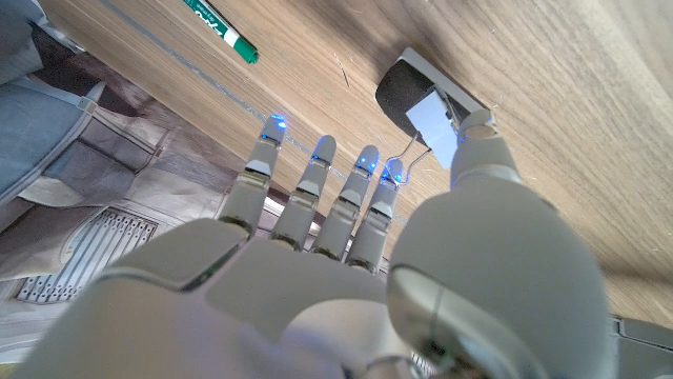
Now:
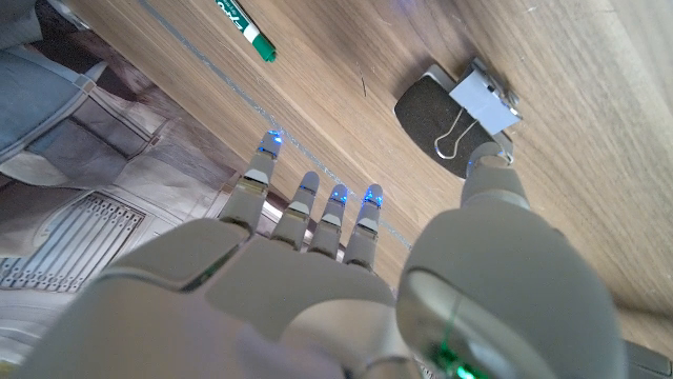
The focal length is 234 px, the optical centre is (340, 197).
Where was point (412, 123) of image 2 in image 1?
[394, 108]
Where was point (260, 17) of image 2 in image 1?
[238, 20]
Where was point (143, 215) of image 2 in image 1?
[156, 224]
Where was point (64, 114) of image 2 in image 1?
[72, 136]
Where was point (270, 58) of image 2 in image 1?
[253, 59]
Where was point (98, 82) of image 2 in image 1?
[99, 102]
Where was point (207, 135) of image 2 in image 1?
[207, 141]
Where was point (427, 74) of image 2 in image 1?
[401, 57]
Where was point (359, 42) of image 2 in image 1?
[334, 34]
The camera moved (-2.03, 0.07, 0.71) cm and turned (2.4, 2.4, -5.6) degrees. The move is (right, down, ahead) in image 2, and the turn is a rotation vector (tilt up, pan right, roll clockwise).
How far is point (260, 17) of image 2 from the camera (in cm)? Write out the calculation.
In image 1: (238, 20)
Lens distortion: small, but non-square pixels can throw off triangulation
Depth ~ 26.7 cm
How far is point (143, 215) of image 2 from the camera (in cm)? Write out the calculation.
In image 1: (156, 224)
Lens distortion: small
Corrected for the turn = (156, 224) rotated by (-2.4, -2.4, 5.6) degrees = (136, 216)
Shift in x = 136 - 143 = -7 px, too small to triangulate
Depth ~ 47.2 cm
